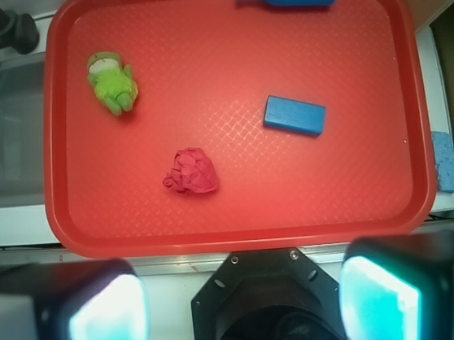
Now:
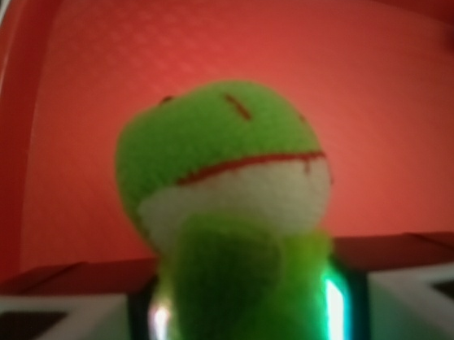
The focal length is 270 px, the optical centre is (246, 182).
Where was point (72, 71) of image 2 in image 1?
[79, 54]
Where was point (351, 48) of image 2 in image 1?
[188, 20]
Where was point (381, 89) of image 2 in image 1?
[204, 34]
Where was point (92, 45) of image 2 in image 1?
[85, 43]
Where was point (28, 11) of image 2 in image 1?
[59, 34]
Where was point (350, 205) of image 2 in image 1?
[196, 82]
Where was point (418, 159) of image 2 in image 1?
[226, 58]
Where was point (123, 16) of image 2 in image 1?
[95, 30]
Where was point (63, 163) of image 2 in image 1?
[80, 88]
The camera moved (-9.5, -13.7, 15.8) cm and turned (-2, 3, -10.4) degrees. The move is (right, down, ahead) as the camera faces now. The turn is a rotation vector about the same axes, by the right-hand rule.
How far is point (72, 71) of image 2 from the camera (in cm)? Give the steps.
Match in image 1: (79, 54)
Lens distortion: too large to triangulate
Depth by eye ≈ 11.3 cm
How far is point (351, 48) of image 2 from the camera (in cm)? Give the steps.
Match in image 1: (188, 20)
Lens distortion: too large to triangulate
Depth by eye ≈ 12.4 cm
